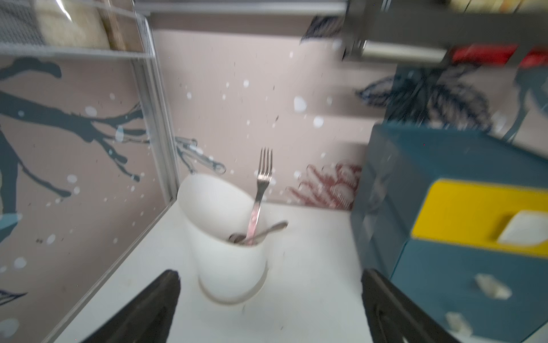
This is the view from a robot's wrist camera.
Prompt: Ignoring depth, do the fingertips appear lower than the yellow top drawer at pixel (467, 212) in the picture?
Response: Yes.

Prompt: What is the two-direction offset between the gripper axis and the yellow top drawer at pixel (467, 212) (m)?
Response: It's 0.201 metres right and 0.039 metres down in the gripper's frame.

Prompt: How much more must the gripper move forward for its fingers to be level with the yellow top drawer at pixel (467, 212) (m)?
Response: I'd say 0.093 metres.

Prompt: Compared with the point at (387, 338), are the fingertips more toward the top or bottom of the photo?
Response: The fingertips are nearer the top of the photo than the point at (387, 338).

